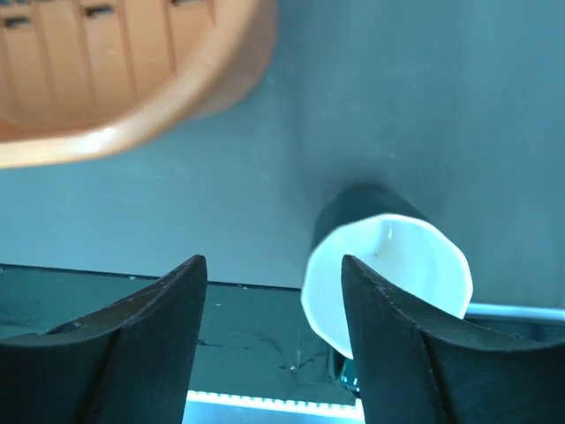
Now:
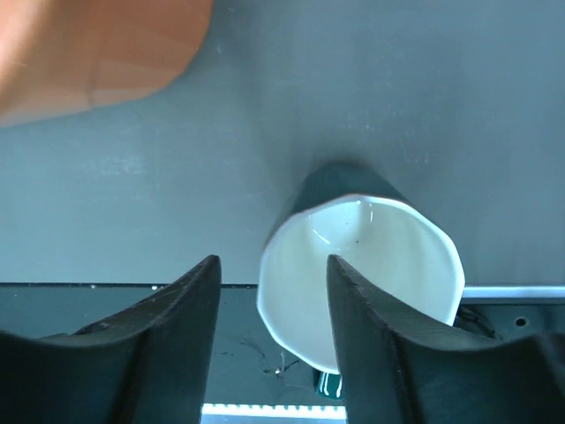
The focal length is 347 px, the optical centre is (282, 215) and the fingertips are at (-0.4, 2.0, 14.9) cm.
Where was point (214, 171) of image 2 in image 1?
[253, 186]
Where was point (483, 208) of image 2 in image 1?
[489, 234]
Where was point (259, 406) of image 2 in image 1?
[272, 400]
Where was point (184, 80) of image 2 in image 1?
[240, 107]
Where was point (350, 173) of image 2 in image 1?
[377, 195]
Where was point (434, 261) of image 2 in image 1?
[446, 274]
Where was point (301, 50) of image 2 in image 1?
[341, 88]
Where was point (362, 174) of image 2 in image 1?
[387, 196]
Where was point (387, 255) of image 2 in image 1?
[403, 268]
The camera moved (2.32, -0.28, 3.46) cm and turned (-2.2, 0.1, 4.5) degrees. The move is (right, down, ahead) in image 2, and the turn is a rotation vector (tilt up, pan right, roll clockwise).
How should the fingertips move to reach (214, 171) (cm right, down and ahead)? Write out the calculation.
Match in image 1: (253, 186)
Lens distortion: small
Without the rotation = (253, 186) rotated by (2.2, -0.1, -4.5) degrees = (250, 175)
Disparity in x = 250 - 214 = 36 px
Pixels from centre = 250 - 282 = -32 px
Depth = (focal length * move right - pixels from centre * move ahead) / disparity = (347 * 2.32 - (-32) * 3.46) / 36 = (805.04 - (-110.72)) / 36 = 915.76 / 36 = 25.4 cm
Right of the camera = (x - centre x) * depth / focal length = (214 - 282) * 25.4 / 347 = -5.0 cm
Down from the camera = (y - centre y) * depth / focal length = (171 - 215) * 25.4 / 347 = -3.2 cm
Offset = (right, down, depth) - fingertips = (-5.0, -3.2, 25.4) - (-0.4, 2.0, 14.9) = (-4.6, -5.2, 10.5) cm
Between the fingers? no
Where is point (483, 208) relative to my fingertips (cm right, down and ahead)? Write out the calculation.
Match in image 1: (489, 234)
Lens distortion: small
Without the rotation = (489, 234) rotated by (2.2, -0.1, -4.5) degrees = (488, 204)
Disparity in x = 488 - 483 = 5 px, too small to triangulate
Depth ≈ 23.5 cm
Right of the camera ≈ 13.8 cm
Down from the camera ≈ -0.4 cm
Offset = (right, down, depth) - fingertips = (13.8, -0.4, 23.5) - (-0.4, 2.0, 14.9) = (14.2, -2.4, 8.6) cm
Between the fingers? no
